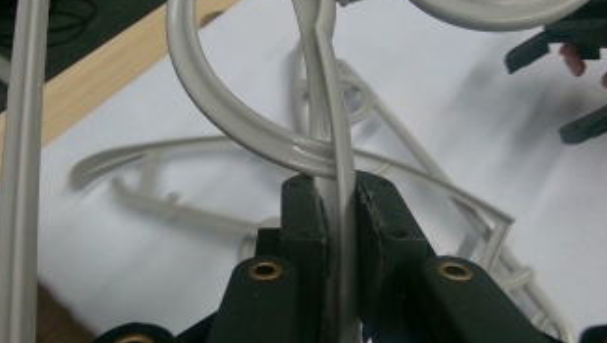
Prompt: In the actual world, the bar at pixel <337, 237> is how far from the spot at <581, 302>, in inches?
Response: That's roughly 12.9 inches.

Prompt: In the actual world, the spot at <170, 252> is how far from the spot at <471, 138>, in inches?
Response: That's roughly 12.1 inches.

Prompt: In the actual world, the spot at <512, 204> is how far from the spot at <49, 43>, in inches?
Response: That's roughly 65.0 inches.

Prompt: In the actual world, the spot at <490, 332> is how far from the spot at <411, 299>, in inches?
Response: That's roughly 0.7 inches.

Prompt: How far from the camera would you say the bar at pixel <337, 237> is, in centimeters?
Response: About 9.4 centimeters from the camera.

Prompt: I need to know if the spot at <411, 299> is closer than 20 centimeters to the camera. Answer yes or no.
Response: yes

